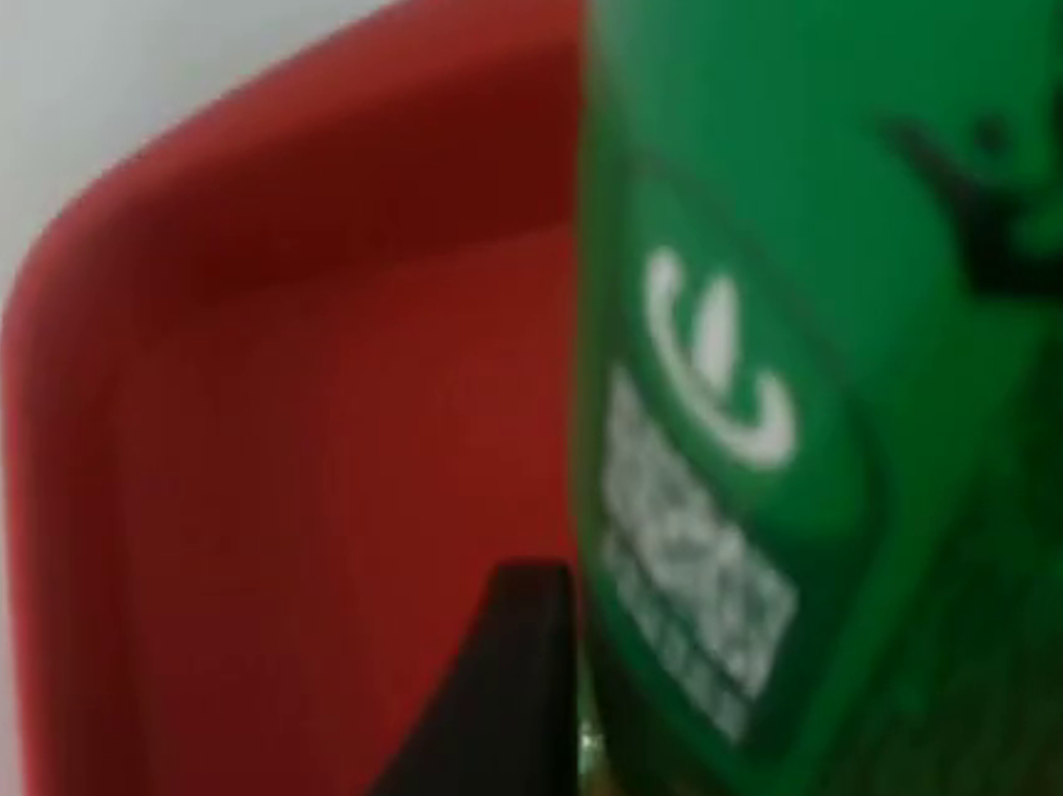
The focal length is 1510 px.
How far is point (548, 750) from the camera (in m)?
0.085
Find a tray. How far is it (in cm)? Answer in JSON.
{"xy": [286, 353], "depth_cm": 20.4}
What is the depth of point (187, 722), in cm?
17.4
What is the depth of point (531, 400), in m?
0.201
